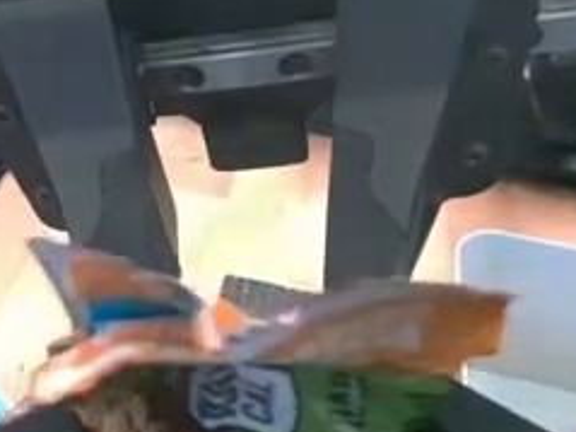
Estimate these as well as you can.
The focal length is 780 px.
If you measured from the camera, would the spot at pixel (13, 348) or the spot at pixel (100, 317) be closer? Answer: The spot at pixel (100, 317)
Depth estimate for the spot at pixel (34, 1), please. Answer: 0.130 meters
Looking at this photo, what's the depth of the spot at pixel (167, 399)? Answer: 0.076 meters
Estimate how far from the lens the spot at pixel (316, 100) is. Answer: 0.167 meters
